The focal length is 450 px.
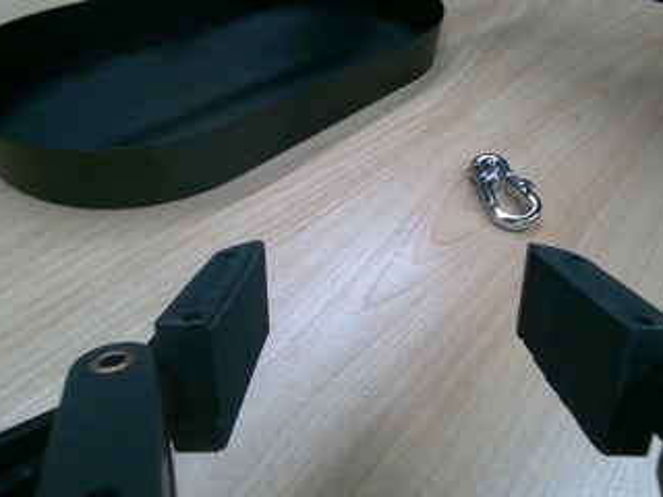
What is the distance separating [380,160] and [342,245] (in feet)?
0.21

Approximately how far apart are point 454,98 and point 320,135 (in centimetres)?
9.5

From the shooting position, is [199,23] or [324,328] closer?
[324,328]

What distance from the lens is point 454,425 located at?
0.14 meters

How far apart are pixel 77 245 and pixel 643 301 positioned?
0.19 m

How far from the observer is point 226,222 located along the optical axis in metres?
0.20

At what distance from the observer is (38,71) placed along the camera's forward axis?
256mm

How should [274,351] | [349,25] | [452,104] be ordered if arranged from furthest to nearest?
[349,25]
[452,104]
[274,351]

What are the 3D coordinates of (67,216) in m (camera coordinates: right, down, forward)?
(-0.111, -0.014, 0.194)

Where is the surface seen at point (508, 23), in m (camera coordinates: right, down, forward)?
(0.147, -0.186, 0.364)

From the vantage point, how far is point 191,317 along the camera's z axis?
7.2 cm

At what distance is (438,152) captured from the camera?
237 millimetres

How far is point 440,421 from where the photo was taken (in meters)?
0.14

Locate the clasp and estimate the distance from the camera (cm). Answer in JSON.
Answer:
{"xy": [502, 191], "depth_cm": 21.6}

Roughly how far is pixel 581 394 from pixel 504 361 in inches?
3.23

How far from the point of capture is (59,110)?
9.54 inches

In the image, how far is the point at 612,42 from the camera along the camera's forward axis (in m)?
0.35

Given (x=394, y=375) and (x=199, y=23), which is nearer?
(x=394, y=375)
